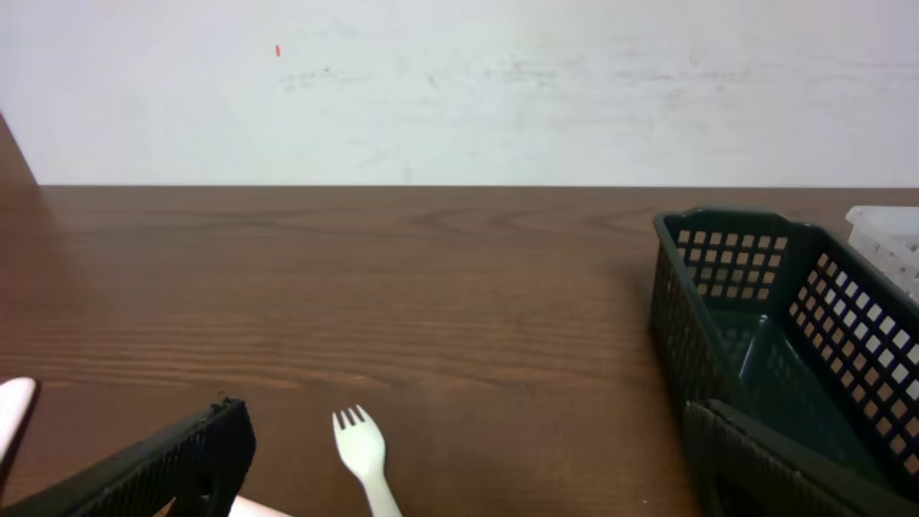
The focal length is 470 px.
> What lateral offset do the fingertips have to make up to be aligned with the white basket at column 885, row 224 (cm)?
Right: 33.6 cm
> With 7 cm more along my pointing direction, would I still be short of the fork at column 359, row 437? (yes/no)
Yes
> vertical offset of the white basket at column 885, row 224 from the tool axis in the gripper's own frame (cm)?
Down: 6.5 cm
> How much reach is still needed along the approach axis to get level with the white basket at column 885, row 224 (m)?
Roughly 0.272 m
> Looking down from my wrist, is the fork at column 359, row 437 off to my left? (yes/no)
Yes
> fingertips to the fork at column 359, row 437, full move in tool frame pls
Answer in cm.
Left: 6.1 cm; down: 14.4 cm; forward: 13.0 cm
